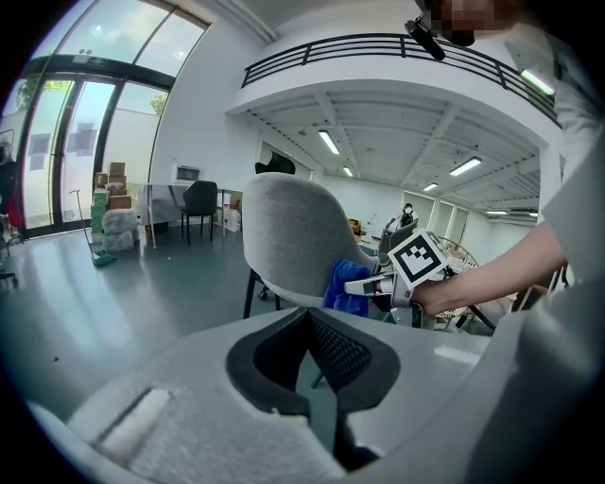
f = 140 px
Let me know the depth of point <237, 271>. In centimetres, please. 132.4
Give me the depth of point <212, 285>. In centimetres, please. 103.9
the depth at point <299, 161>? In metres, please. 4.619
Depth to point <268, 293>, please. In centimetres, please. 109.0
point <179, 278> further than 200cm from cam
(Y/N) N
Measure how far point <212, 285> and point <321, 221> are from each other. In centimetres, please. 118.0
